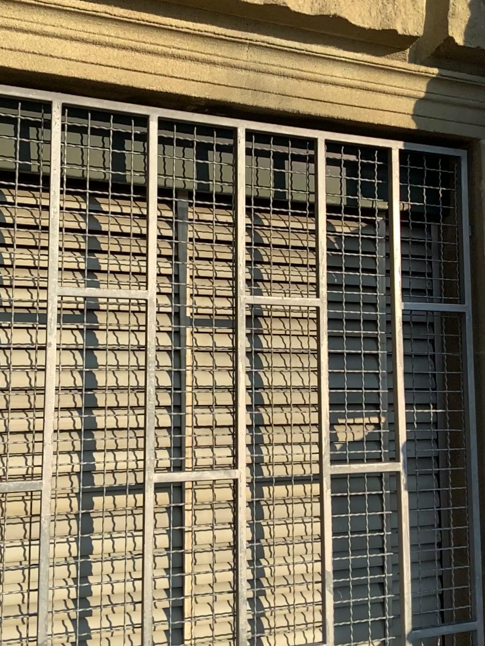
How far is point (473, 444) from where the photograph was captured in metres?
1.58

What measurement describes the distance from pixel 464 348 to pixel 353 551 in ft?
1.78

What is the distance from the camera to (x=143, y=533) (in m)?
1.41

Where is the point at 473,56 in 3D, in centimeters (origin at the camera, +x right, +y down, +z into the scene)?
(55, -63, 160)

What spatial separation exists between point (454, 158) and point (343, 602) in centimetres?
109

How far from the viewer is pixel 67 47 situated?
1269 mm

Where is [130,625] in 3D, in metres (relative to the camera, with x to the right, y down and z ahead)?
(-0.23, 0.62, 1.38)

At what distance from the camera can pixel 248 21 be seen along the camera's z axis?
1.37 metres

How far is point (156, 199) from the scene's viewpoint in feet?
4.78

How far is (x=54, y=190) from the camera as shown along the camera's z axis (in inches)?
53.4

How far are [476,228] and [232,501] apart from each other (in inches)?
34.3

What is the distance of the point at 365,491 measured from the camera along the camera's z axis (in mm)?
1626

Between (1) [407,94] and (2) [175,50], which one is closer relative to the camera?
(2) [175,50]

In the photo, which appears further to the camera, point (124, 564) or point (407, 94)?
point (407, 94)

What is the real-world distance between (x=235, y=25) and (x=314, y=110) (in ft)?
0.82

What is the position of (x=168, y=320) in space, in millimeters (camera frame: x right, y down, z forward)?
(-162, -6, 1477)

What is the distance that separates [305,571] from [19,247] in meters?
0.92

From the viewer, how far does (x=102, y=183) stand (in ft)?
4.59

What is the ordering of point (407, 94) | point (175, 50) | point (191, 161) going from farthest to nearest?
1. point (407, 94)
2. point (191, 161)
3. point (175, 50)

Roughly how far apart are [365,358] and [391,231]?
1.03 ft

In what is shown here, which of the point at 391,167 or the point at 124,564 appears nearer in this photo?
the point at 124,564

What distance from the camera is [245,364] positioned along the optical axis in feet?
5.03

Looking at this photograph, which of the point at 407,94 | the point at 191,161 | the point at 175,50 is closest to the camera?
the point at 175,50
